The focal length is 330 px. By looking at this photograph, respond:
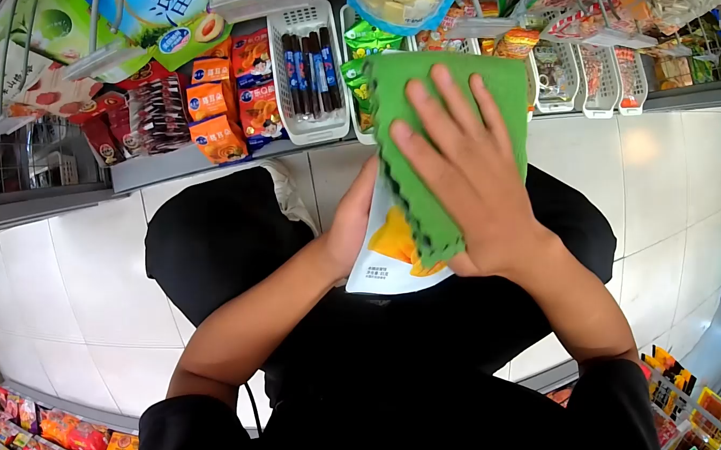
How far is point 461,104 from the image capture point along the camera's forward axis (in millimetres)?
203

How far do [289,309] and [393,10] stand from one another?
45.9cm

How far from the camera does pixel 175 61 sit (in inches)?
14.18

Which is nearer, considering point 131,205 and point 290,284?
point 290,284

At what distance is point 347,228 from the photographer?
0.243 meters

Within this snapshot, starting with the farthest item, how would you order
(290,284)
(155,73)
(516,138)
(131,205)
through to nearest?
(131,205), (155,73), (290,284), (516,138)

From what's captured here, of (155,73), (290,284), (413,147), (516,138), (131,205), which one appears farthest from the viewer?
(131,205)

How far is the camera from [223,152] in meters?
0.616

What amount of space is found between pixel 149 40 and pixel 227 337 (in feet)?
1.201

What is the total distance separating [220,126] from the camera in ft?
1.820

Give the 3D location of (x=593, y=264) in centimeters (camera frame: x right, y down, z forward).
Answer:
(25.9, 4.8, 29.7)

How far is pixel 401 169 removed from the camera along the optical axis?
0.199 metres

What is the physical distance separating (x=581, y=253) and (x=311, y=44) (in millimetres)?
636

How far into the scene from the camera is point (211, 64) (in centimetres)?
57.5

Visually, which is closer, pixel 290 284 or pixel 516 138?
pixel 516 138

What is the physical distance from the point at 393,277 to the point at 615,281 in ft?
3.479

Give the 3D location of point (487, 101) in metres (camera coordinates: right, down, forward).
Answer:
(0.095, -0.090, 0.219)

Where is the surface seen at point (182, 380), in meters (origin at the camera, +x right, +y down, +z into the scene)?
(-0.193, 0.174, 0.293)

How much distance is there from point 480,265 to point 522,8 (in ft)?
1.256

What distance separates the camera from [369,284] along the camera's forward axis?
0.934 ft

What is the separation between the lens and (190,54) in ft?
1.192

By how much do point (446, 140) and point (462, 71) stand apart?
0.192 feet

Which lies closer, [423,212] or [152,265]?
[423,212]
